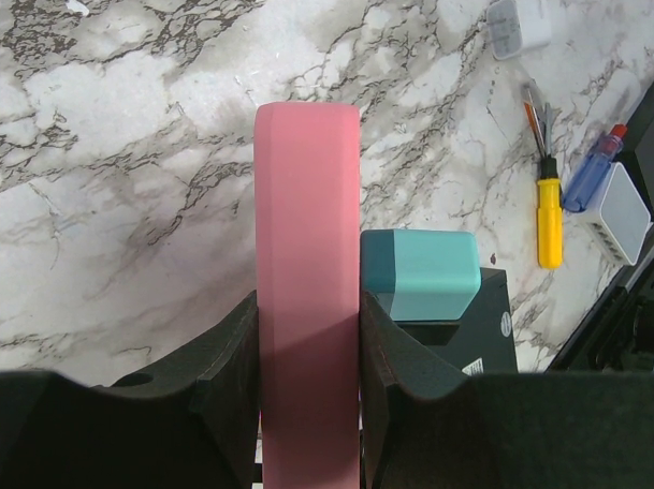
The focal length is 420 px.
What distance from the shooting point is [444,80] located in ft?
1.017

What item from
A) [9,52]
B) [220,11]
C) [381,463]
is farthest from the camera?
[220,11]

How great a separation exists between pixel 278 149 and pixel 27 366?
0.154 m

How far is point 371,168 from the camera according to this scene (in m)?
0.276

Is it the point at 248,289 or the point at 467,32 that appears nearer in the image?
the point at 248,289

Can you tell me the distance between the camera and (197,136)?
0.707 feet

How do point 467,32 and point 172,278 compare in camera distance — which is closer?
point 172,278

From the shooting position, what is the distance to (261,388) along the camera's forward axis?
12.3cm

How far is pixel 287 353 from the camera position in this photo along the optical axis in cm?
12.1

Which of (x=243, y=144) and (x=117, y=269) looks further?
(x=243, y=144)

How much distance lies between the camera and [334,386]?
0.398 feet

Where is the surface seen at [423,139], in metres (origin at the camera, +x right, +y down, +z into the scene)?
(0.069, -0.075, 0.301)

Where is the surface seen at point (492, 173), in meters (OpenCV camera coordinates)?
(0.136, -0.059, 0.345)

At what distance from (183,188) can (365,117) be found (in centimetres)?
12.7

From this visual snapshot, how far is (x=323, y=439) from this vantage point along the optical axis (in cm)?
12.2

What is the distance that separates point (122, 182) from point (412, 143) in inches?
7.45

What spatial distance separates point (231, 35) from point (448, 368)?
0.685 ft

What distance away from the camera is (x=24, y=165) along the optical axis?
17.7 cm

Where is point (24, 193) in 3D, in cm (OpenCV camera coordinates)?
(-12.8, -2.2, 17.8)

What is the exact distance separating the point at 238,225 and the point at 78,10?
0.395 ft

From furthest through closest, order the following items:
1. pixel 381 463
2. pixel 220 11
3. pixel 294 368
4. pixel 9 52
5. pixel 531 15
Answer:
pixel 531 15, pixel 220 11, pixel 9 52, pixel 294 368, pixel 381 463

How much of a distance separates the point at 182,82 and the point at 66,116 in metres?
0.055

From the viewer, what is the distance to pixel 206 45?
0.710ft
